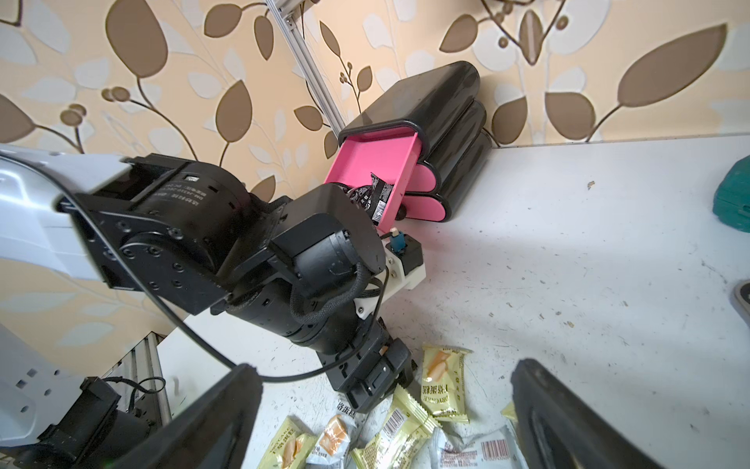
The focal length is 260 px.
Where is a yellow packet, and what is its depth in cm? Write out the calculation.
Position in the image: (443, 386)
Edges: (421, 383), (464, 384)
Apparent span = sqrt((464 - 421)^2 + (384 - 383)^2) = 43 px
Real span: about 4.3 cm
Depth = focal length * real span / apparent span = 260 * 4.3 / 43 = 26.0 cm
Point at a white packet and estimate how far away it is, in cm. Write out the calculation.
Position in the image: (329, 453)
Edges: (322, 432), (349, 448)
Apparent span = sqrt((349 - 322)^2 + (448 - 432)^2) = 31 px
Real span: about 3.1 cm
Depth = focal length * real span / apparent span = 260 * 3.1 / 31 = 26.0 cm
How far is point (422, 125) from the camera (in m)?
0.377
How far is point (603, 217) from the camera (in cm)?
34.1
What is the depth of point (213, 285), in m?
0.161
